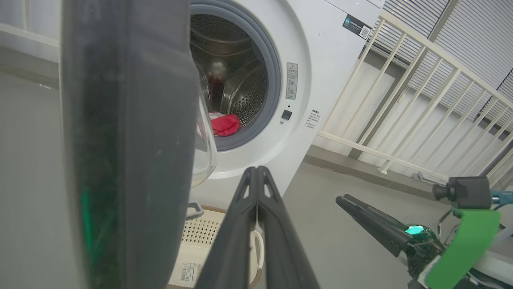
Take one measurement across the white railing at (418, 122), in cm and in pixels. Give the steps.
True span ~ 78.8 cm
Edge pixels: (395, 163), (456, 59)
Span in pixels = sqrt((456 - 395)**2 + (163 - 59)**2) = 121 px
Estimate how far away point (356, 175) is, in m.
1.447
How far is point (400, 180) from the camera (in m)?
1.479
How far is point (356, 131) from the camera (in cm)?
149.1
